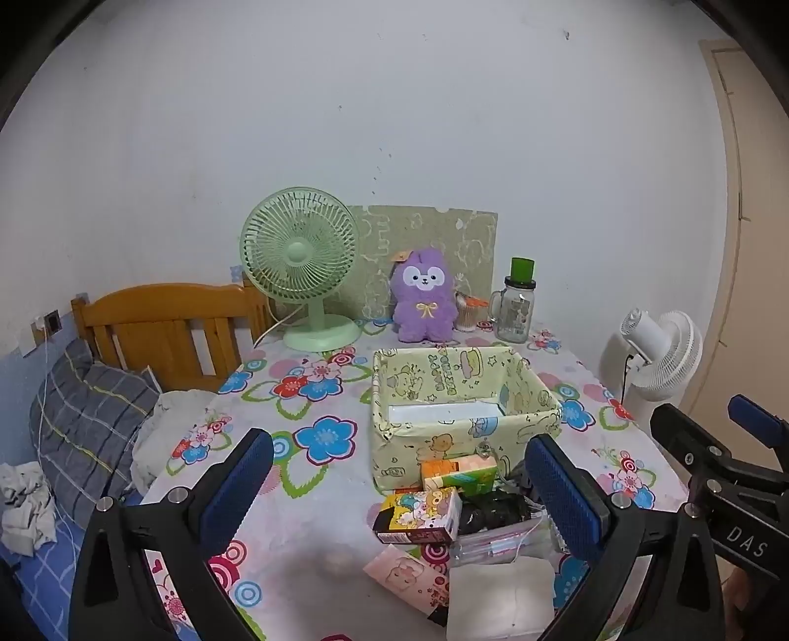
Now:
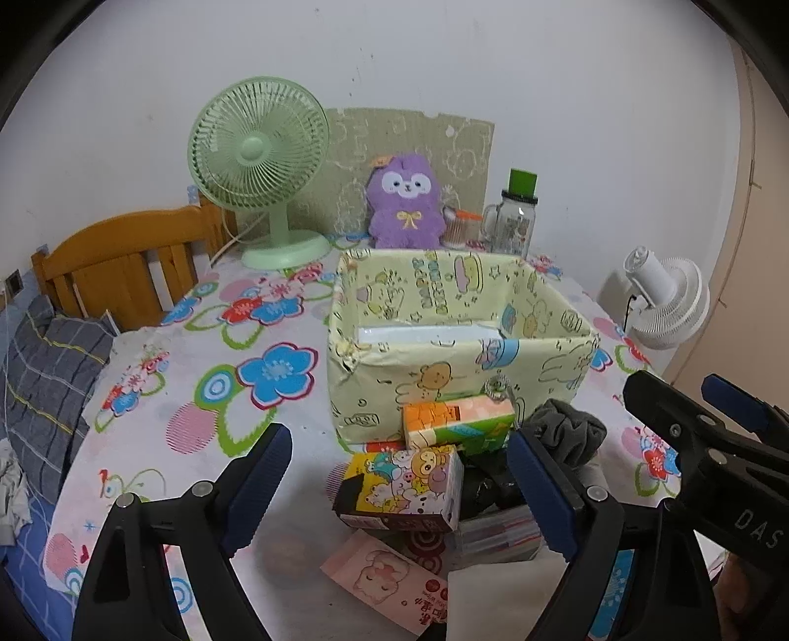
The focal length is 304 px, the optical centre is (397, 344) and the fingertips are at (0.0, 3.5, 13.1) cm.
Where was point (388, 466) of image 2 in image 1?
[411, 501]
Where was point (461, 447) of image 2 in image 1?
[461, 490]
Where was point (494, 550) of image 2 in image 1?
[482, 558]
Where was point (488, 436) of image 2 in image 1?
[479, 481]
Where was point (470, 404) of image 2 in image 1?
[466, 460]
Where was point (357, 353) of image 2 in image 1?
[392, 429]
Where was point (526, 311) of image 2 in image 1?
[515, 390]
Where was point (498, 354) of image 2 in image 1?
[483, 428]
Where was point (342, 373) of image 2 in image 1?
[383, 441]
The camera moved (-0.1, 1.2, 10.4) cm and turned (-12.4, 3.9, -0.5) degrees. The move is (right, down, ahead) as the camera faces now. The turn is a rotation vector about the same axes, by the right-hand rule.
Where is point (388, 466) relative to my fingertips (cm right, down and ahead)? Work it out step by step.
Match in image 1: (411, 501)
Lens distortion: too large to triangulate
Estimated depth ≈ 17.6 cm
Right of the camera ≈ -0.5 cm
Down from the camera ≈ 7.5 cm
From the fingertips = (right, down, depth) − fingertips = (-0.5, 7.5, 17.6) − (0.0, 3.5, 13.1) = (-0.5, 4.0, 4.5) cm
Would the fingertips close on that exact spot? no
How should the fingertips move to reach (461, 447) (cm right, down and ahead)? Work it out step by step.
Match in image 1: (461, 490)
Lens distortion: too large to triangulate
Estimated depth ≈ 19.7 cm
Right of the camera ≈ 4.4 cm
Down from the camera ≈ 7.1 cm
From the fingertips = (right, down, depth) − fingertips = (4.4, 7.1, 19.7) − (0.0, 3.5, 13.1) = (4.4, 3.6, 6.6) cm
Would the fingertips close on that exact spot? no
